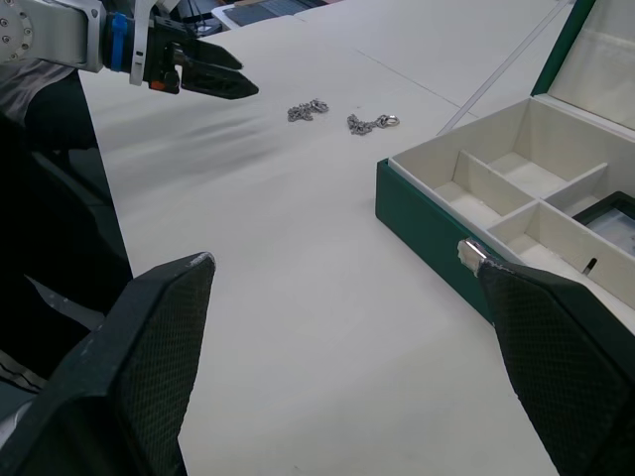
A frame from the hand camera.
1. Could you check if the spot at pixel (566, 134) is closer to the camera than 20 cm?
no
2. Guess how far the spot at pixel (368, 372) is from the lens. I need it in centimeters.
24.1 cm
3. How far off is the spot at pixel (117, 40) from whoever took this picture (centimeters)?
32.4 cm
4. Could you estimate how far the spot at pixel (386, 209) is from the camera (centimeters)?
31.4 cm
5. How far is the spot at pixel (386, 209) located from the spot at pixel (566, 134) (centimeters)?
16.7 cm
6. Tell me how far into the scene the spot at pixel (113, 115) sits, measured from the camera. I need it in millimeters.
508 mm
